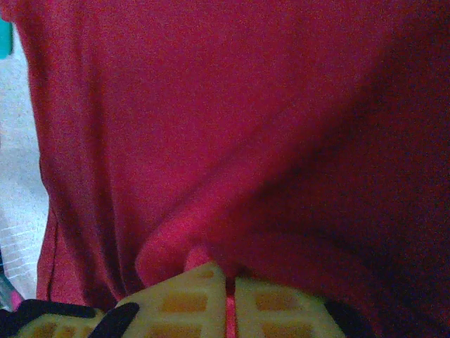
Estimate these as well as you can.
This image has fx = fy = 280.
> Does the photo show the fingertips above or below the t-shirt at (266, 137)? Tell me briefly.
The fingertips appear below the t-shirt at (266, 137) in the photo.
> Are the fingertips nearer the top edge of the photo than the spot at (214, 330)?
Yes.
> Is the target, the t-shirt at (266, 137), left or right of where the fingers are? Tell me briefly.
Measured against the claw, the t-shirt at (266, 137) lies right.
